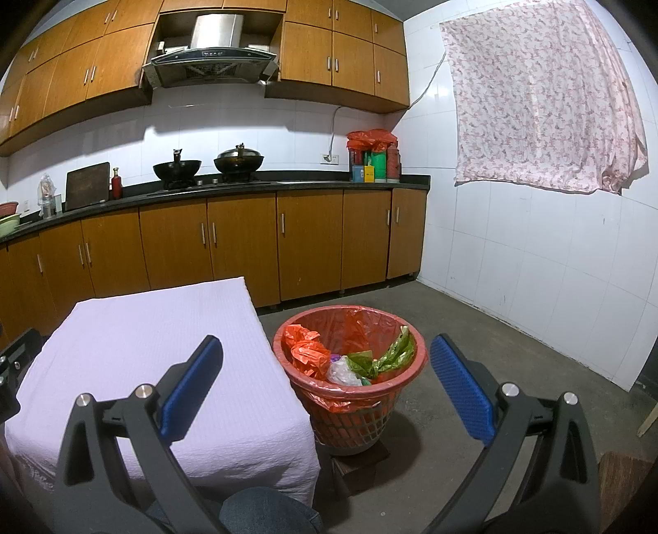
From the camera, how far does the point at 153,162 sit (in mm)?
1361

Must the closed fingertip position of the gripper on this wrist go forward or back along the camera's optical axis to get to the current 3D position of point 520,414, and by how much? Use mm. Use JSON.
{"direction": "back", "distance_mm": 76}

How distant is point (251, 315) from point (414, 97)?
6.926 feet

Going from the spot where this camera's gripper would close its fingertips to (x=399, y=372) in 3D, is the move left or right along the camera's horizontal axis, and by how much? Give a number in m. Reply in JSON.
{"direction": "right", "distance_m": 0.134}

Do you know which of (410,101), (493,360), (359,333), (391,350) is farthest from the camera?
(410,101)

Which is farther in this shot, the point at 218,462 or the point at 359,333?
the point at 359,333

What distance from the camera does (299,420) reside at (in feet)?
0.883

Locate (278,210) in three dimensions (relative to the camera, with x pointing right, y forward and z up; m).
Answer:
(-0.269, 1.346, 0.317)

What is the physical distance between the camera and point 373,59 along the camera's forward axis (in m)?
1.460

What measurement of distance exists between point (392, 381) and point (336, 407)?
0.300 feet

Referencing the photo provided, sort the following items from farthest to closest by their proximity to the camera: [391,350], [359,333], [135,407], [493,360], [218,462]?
[493,360]
[359,333]
[391,350]
[218,462]
[135,407]

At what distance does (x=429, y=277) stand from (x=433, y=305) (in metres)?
0.359

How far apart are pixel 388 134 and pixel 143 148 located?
197.3cm

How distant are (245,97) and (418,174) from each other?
1487 millimetres

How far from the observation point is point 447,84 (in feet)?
4.428

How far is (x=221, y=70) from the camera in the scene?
46.31 inches

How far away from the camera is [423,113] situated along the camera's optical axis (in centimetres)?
163.5

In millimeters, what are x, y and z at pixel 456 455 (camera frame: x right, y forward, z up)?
(416, 563, -603)

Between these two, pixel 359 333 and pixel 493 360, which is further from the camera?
pixel 493 360

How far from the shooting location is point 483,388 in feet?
0.235

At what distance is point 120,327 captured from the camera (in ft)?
1.377

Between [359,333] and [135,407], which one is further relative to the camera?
[359,333]

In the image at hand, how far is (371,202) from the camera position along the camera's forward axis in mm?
1591

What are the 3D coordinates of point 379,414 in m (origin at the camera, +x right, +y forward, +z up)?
(0.089, 0.373, -0.250)

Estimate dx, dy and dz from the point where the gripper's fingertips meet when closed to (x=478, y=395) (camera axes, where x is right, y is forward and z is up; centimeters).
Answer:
(5.3, -5.9, -0.9)

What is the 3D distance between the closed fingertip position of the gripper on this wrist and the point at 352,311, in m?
0.451

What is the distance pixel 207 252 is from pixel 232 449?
1177mm
